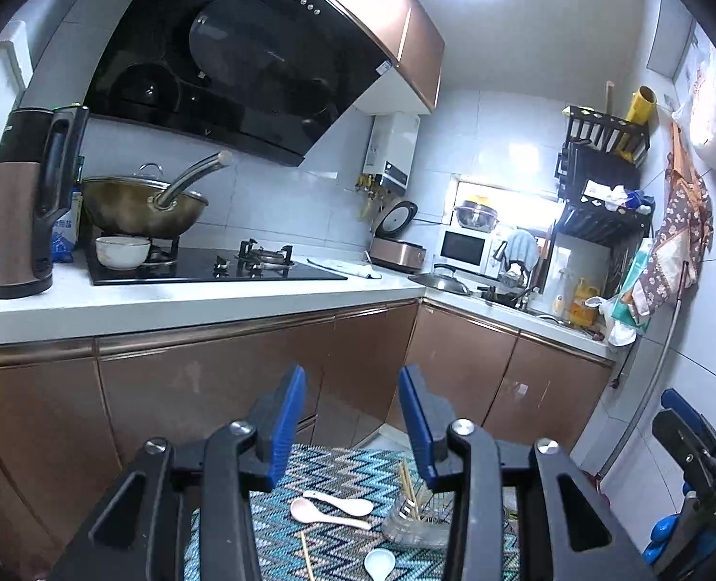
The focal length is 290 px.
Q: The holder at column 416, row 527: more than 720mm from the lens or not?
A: No
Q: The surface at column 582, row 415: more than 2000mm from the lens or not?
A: No
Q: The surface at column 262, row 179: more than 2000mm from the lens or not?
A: No
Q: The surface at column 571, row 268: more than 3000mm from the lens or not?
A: No
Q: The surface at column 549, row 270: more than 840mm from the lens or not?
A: Yes
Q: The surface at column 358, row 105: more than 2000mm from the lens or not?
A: No
